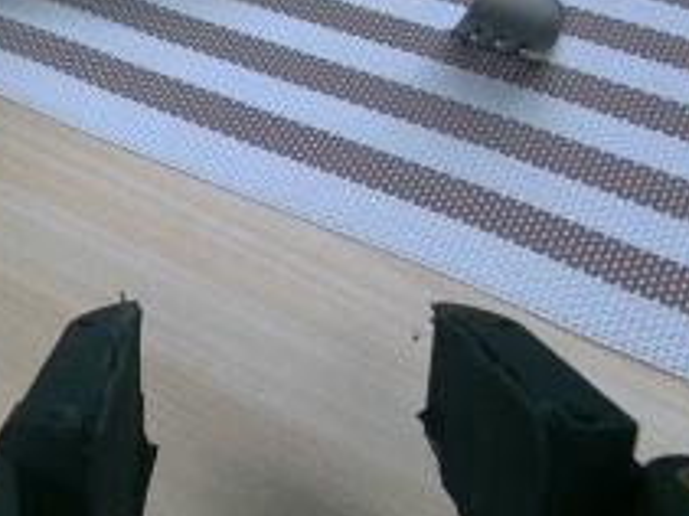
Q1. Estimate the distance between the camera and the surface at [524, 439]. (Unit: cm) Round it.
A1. 8 cm.

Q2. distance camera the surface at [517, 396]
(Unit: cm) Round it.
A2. 8 cm.

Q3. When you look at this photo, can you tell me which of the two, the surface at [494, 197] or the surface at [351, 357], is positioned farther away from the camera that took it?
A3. The surface at [494, 197].

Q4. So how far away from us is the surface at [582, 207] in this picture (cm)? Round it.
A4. 17 cm.

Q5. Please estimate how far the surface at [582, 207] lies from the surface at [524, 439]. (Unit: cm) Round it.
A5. 10 cm.

